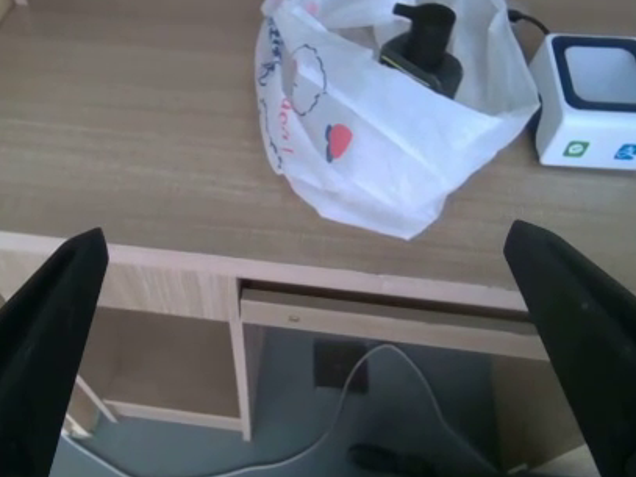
camera to the surface at x=547, y=41 distance pls
Use mm. Digits only.

495

I'd like the distance from the camera to the surface at x=144, y=338. Use mm. Digits only.

941

Assess if the surface at x=632, y=43 is at a larger distance from the camera than the surface at x=475, y=405.

Nope

how far between the surface at x=632, y=43 and the surface at x=547, y=41
Use mm. Digits only.

75

What is the distance between the camera and the surface at x=247, y=380? Use mm. Digits only.

703

How far into the scene is the surface at x=299, y=296, counting from the camera? Use mm. Digits only.

485

Need depth of the surface at x=346, y=410 from the camera. Use mm. Digits only.

1018

